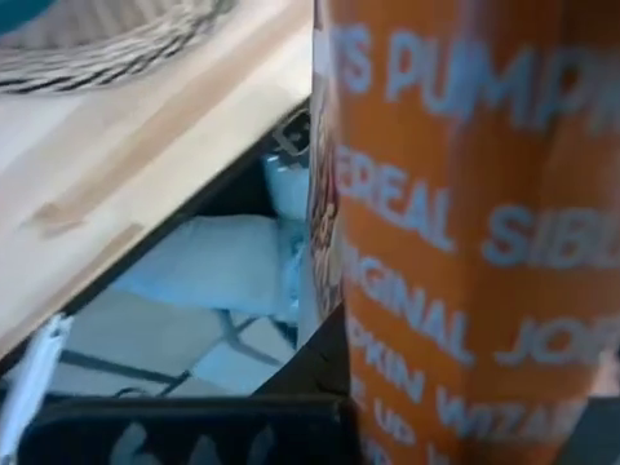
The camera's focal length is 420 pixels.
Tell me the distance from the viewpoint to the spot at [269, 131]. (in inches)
Around 16.9 in
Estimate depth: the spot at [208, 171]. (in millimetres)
Around 423 mm
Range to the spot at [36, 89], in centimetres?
Around 29.5 cm
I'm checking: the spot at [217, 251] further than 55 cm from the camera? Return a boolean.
True
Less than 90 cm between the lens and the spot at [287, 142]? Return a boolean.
True
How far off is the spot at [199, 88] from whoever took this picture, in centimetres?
Around 36.0 cm
